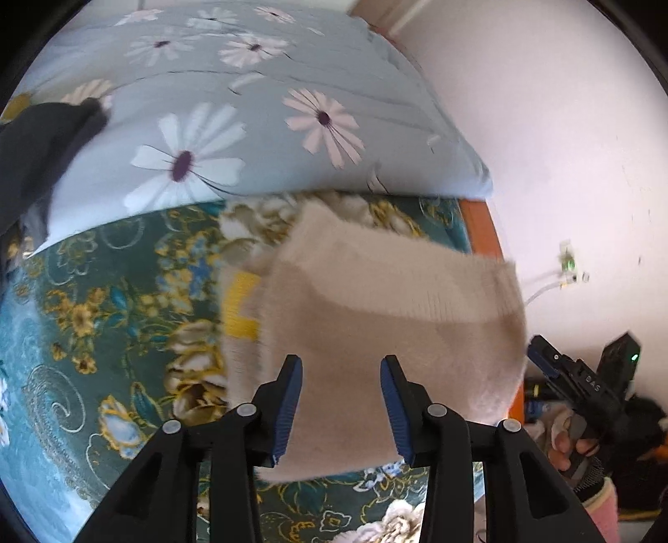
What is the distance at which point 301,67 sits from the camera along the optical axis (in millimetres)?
367

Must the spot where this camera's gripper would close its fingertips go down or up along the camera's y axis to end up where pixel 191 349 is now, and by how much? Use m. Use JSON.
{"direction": "down", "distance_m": 0.043}

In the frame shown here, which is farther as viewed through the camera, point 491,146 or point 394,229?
point 491,146

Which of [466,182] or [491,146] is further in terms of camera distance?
[491,146]

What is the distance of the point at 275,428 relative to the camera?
0.229ft

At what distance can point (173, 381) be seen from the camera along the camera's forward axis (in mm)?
259

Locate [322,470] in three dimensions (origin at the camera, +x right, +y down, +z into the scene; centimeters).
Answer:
(-1.1, 16.0, 18.3)

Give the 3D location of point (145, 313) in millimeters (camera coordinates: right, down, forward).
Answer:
(-242, 34, 261)

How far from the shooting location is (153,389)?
0.244 metres

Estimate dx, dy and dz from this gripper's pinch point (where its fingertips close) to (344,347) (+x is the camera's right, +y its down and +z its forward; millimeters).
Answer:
(8, 15, 79)

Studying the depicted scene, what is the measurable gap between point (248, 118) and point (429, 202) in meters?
0.390

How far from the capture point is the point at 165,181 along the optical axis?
0.268 m

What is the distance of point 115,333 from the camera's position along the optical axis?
237 millimetres

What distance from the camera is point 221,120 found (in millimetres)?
288

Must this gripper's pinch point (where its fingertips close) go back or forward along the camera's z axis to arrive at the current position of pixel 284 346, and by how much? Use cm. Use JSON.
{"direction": "forward", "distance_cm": 6.2}

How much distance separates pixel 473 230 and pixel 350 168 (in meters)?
0.368

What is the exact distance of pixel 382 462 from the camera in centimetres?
20.5

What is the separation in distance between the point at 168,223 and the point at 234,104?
8.04 inches

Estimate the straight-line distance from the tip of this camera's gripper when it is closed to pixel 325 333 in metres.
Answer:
0.077

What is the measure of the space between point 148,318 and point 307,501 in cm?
34.0

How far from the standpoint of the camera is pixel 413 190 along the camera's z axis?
464mm

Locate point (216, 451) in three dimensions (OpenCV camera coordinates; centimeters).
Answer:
(-3.2, 4.5, 5.4)

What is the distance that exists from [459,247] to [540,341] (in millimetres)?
317

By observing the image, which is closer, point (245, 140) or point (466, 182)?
point (245, 140)

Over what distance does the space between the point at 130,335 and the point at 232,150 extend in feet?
0.926

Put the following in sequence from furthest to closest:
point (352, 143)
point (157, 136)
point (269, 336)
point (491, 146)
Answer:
point (491, 146) → point (352, 143) → point (157, 136) → point (269, 336)

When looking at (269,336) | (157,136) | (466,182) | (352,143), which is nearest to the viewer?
(269,336)
